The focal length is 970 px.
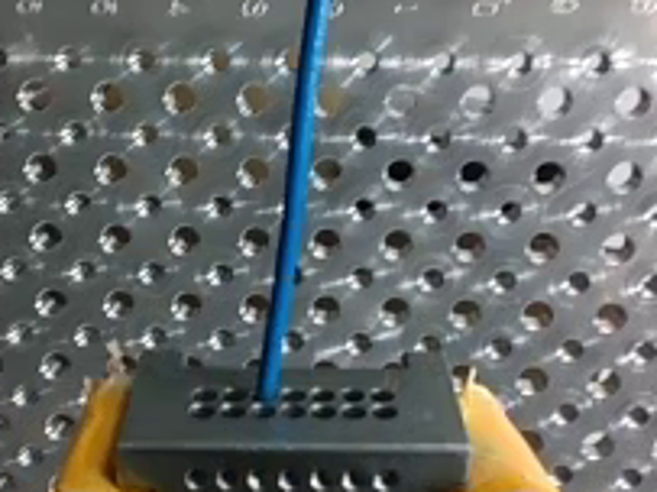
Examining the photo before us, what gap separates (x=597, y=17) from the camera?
25.7 cm

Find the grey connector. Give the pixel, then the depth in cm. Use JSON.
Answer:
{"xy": [296, 428], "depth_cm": 11.4}

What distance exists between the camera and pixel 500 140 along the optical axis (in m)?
0.266

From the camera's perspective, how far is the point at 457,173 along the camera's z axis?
269 millimetres

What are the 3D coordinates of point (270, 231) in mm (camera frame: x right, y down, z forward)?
(-16, -4, 274)

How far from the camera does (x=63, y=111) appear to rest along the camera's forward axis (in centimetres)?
26.5

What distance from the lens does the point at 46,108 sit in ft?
0.870

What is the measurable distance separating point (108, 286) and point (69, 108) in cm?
5.2

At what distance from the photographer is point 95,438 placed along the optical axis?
0.122 meters

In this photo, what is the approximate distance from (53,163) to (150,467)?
0.575ft

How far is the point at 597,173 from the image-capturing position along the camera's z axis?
0.268 m

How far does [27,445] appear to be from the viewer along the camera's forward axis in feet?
0.960

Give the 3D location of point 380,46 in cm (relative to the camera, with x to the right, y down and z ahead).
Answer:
(1.4, -5.2, 26.0)

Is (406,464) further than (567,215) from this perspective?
No

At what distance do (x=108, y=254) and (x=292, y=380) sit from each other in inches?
6.49

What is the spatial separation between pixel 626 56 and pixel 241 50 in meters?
0.100

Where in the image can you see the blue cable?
(296, 153)

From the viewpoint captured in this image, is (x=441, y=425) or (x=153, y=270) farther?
(x=153, y=270)

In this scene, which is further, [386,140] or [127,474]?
[386,140]
